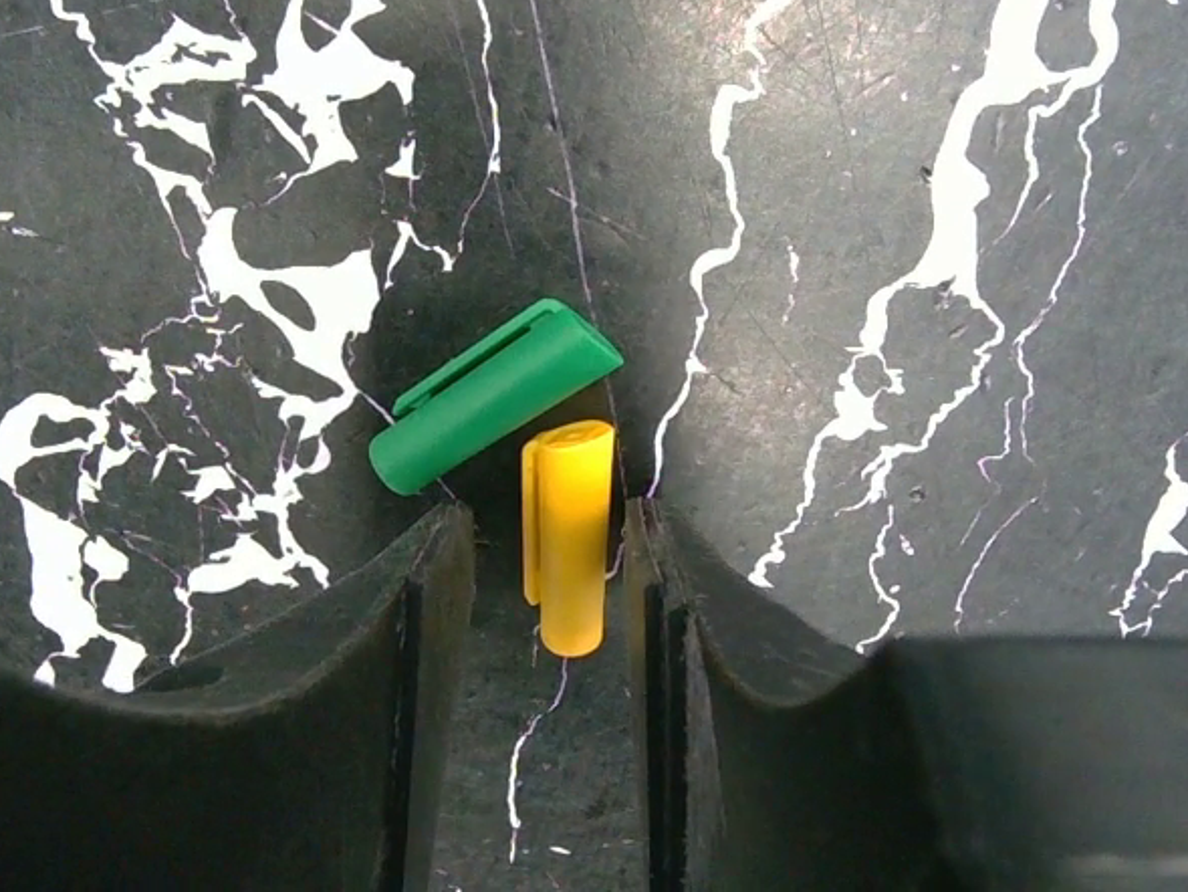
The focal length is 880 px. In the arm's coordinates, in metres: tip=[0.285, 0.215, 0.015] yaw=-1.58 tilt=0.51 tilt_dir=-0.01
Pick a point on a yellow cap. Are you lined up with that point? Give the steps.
Yellow cap: pixel (567, 453)
Spot straight below the gripper: (547, 517)
Error right in the image ≈ 0.003 m
Error up in the image ≈ 0.015 m
Image right, in the arm's axes = (cos(yaw), sin(yaw)) = (cos(-1.58), sin(-1.58)) = (-0.009, -1.000)
Image up, in the arm's axes = (-sin(yaw), cos(yaw)) = (1.000, -0.009)
Move = error right × image right + error up × image up = 0.003 × (-0.009, -1.000) + 0.015 × (1.000, -0.009) = (0.015, -0.003) m
New position = tip + move = (0.285, 0.215) + (0.015, -0.003) = (0.300, 0.212) m
Distance to move = √(0.015² + (-0.003)²) = 0.015 m
Lined up (within 0.02 m)? 0.015 < 0.02, so yes
